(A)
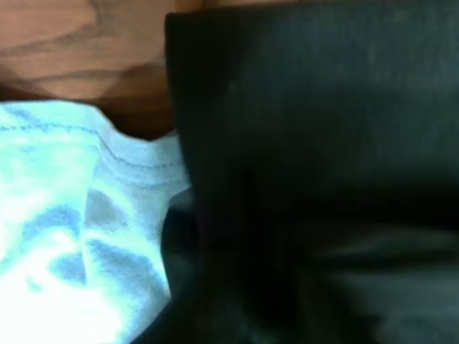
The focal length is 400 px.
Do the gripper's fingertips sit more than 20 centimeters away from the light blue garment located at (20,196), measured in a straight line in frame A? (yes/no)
No.
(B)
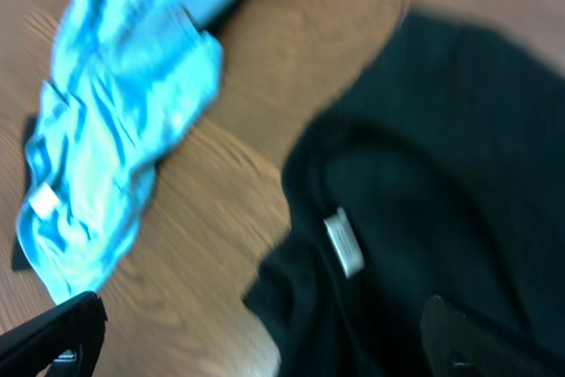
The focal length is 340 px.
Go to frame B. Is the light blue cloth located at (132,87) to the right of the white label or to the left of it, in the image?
Left.
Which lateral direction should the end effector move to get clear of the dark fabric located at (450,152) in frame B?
Left.
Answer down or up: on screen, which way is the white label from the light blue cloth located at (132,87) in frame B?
Down.
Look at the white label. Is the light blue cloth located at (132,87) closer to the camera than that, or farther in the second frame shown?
Farther.
